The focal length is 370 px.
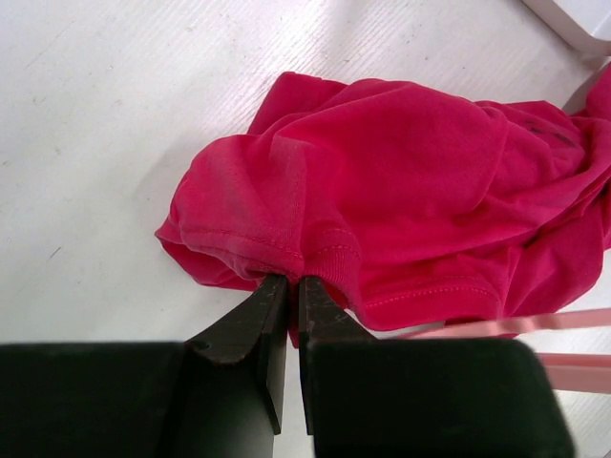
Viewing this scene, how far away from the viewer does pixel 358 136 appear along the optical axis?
183mm

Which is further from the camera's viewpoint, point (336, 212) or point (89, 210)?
point (89, 210)

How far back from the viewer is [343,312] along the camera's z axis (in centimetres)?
9.6

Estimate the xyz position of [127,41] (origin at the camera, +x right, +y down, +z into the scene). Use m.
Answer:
(-0.117, -0.125, 0.239)

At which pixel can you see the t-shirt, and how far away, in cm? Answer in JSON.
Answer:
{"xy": [401, 191], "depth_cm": 18.6}

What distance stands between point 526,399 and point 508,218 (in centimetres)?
18.5

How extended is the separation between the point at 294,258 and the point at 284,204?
29 mm

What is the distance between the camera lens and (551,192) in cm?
19.3

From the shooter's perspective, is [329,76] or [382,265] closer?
[382,265]

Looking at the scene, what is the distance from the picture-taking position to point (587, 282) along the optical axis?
217 mm

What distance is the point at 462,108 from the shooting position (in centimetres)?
18.1

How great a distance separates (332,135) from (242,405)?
14.8 cm

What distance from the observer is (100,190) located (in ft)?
0.808

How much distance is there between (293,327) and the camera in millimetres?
126

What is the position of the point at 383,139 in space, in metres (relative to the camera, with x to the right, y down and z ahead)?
(0.037, -0.046, 0.183)

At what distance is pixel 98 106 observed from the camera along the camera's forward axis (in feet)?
0.791

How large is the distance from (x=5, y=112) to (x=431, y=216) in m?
0.269

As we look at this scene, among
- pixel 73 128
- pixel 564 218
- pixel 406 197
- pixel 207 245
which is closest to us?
pixel 207 245
